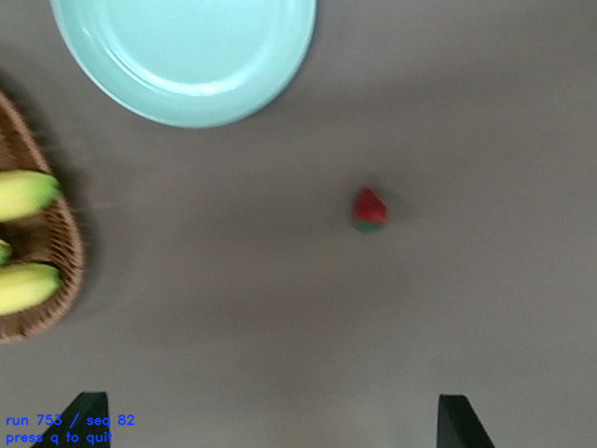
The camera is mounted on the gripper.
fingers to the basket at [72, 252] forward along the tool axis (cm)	33
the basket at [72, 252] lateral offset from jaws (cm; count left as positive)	+20
